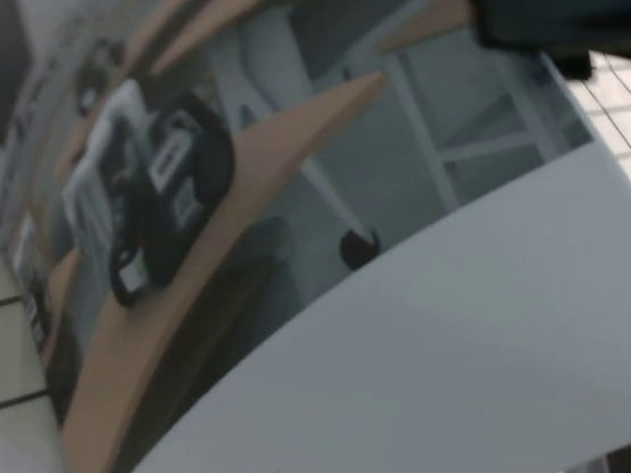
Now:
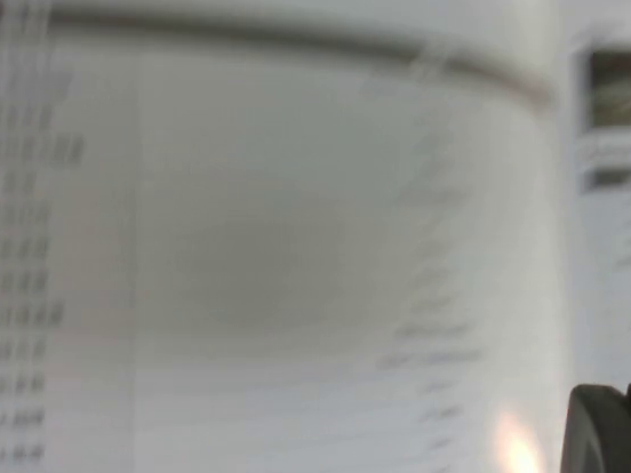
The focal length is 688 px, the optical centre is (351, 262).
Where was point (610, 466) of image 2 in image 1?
on the gripper
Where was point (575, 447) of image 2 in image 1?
on the gripper
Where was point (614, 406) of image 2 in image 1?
on the gripper
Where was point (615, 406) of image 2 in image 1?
on the gripper
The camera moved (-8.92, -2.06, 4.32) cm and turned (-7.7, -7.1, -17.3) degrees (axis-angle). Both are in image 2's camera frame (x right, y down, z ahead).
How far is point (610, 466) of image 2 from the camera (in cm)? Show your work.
Same point in image 1: it moves with the camera, so can't triangulate
Depth by eye ≈ 8.6 cm
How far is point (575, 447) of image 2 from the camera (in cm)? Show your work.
Same point in image 1: it moves with the camera, so can't triangulate
Depth by eye ≈ 10.7 cm
